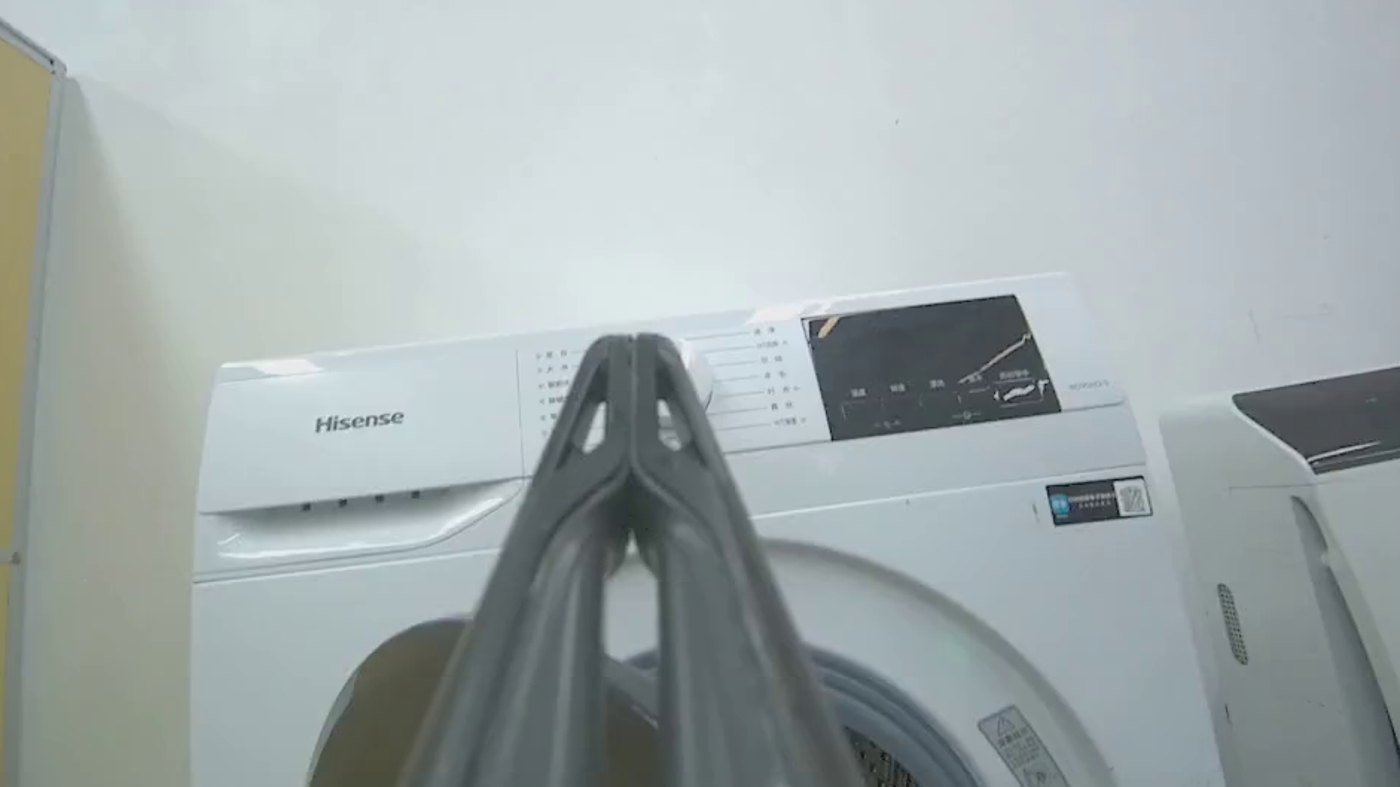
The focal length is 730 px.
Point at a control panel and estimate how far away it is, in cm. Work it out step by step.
Position in the image: (933, 368)
Endpoints: (817, 381), (1039, 352)
Size in pixels = √((1039 − 817)² + (381 − 352)²) = 224 px
Physical size ≈ 15.3 cm
Depth = focal length × physical size / size in pixels = 730 × 15.3 / 224 = 49.9 cm
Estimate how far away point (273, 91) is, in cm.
94.0
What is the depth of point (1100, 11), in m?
0.91
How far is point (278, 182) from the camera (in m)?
0.92
